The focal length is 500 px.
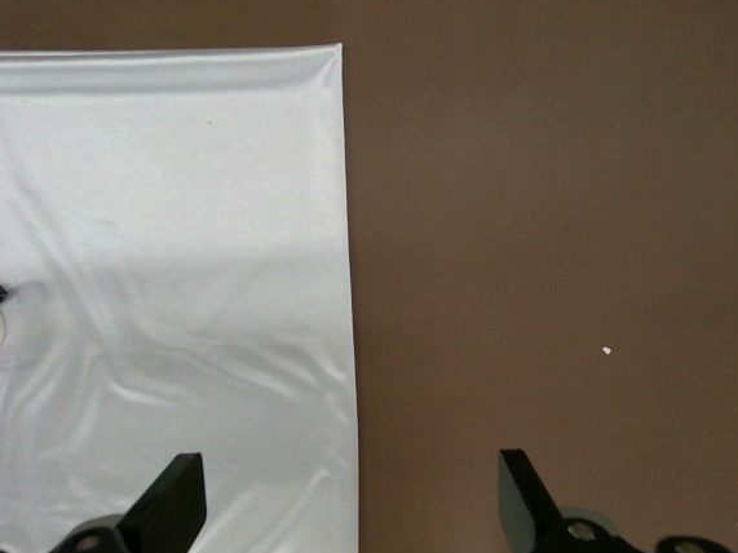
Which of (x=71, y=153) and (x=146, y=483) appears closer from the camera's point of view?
(x=71, y=153)

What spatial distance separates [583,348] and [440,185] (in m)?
0.26

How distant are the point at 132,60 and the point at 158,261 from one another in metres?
0.22

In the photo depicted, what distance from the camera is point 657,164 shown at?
1.798 feet

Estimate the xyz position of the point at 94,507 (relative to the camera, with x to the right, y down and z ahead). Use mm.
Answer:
(-339, 285, 626)

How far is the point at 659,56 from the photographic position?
0.53 metres

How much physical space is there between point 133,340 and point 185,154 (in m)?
0.23

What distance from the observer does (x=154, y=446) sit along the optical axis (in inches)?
24.11

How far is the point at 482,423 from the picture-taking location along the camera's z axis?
1.968ft

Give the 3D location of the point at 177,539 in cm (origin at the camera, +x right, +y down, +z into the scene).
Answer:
(-5.0, 6.9, 13.2)

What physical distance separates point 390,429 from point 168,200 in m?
0.37

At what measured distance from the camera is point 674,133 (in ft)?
1.78

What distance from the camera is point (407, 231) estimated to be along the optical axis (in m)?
0.57

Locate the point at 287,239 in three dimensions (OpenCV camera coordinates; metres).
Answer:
(-0.092, -0.042, 0.570)

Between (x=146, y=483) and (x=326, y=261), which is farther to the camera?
(x=146, y=483)

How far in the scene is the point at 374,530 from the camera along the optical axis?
2.049ft

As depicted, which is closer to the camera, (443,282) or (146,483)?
(443,282)

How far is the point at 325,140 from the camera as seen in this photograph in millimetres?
552

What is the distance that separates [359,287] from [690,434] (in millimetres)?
445

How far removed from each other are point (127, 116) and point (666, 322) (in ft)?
2.16

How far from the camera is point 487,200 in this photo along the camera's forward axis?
21.99 inches
